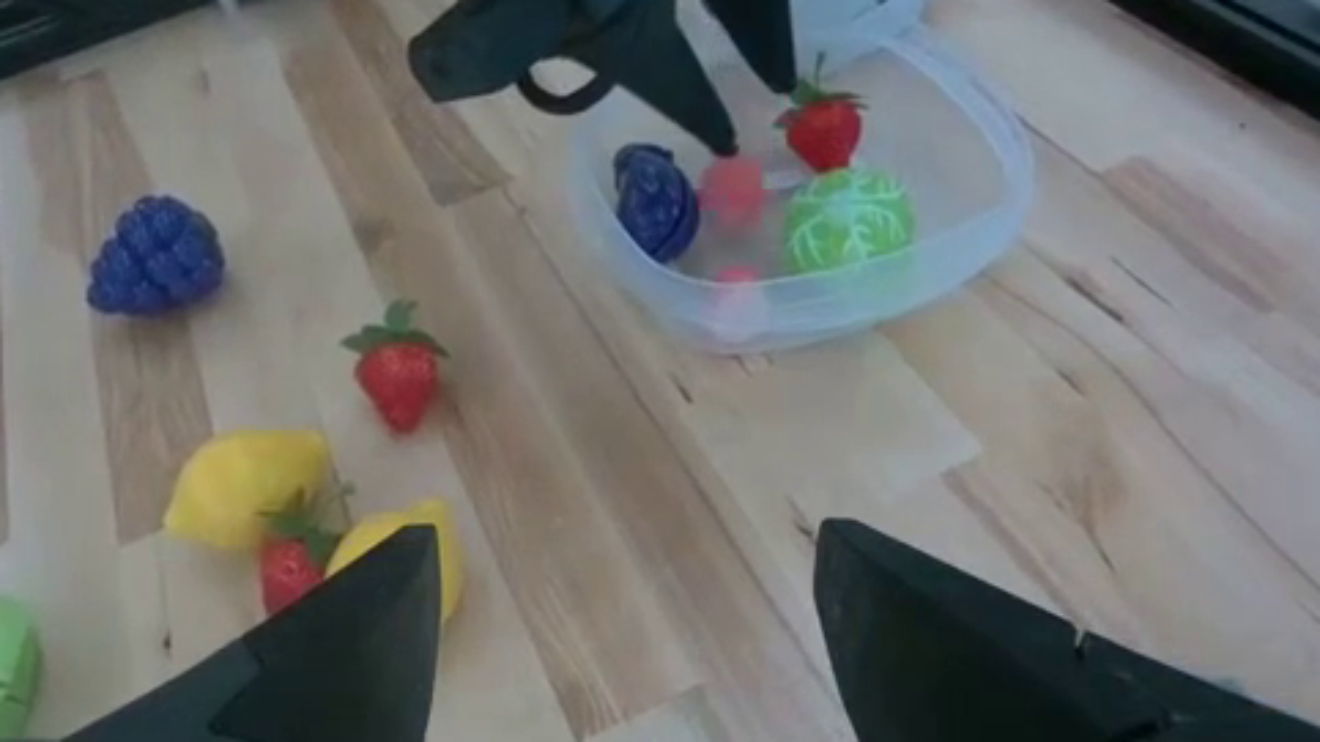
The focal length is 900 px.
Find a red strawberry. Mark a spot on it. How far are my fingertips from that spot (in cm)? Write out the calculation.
Where the fingertips would meet: at (632, 555), depth ≈ 10.9 cm
Red strawberry: at (398, 351), depth ≈ 35.0 cm
Forward = object depth − fingertip depth = 35.0 − 10.9 = 24.1 cm
Right of the fingertips ≈ -6.8 cm
Down from the fingertips ≈ -3.9 cm
Straight-line distance = √(forward² + right² + down²) = √(24.1² + (-6.8)² + (-3.9)²) = 25.3 cm
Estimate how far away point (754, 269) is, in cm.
37.8
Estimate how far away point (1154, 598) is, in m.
0.279
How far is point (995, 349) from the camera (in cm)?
34.4
